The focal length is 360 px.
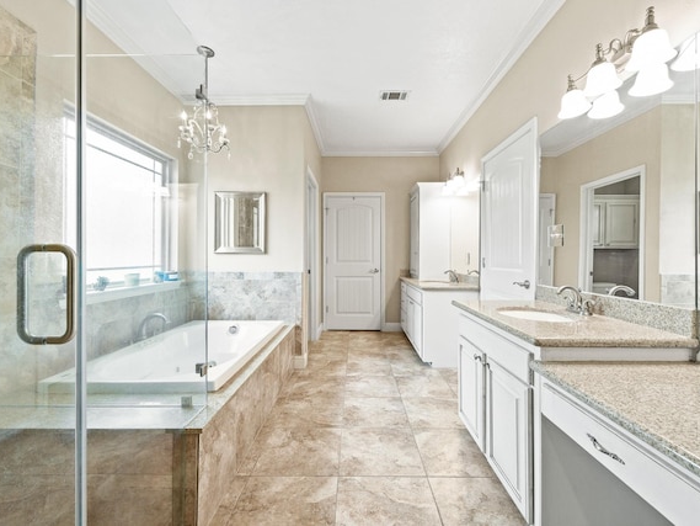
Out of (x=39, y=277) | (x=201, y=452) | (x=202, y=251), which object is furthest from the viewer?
(x=202, y=251)

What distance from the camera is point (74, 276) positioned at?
44.5 inches

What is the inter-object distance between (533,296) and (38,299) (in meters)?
2.56

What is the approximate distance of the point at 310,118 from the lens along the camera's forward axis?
3999 millimetres

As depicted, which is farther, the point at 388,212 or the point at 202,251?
the point at 388,212

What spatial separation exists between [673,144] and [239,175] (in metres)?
3.26

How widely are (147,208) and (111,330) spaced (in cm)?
56

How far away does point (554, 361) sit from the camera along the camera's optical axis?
1.28 m

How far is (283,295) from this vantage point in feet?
11.7

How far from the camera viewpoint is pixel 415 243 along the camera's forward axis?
190 inches

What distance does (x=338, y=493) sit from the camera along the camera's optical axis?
1732 mm

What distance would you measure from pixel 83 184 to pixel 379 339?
13.2 ft

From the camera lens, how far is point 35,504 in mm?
1179

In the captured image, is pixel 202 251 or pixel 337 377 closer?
pixel 202 251

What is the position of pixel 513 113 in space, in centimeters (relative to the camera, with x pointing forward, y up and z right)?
(275, 114, 125)

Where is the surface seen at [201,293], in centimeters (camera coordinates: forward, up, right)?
(200, -17, -83)

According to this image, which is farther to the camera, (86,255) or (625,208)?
(625,208)

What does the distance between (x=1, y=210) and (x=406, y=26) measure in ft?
8.03

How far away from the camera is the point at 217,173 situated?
11.8 ft

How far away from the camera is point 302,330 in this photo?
3.58 m

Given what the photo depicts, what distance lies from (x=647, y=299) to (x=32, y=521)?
2414 millimetres

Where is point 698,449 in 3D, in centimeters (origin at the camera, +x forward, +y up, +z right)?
(66, -34, 64)

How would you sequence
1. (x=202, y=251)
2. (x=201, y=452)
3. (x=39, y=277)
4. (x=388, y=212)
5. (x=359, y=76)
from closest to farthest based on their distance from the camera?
(x=39, y=277)
(x=201, y=452)
(x=202, y=251)
(x=359, y=76)
(x=388, y=212)
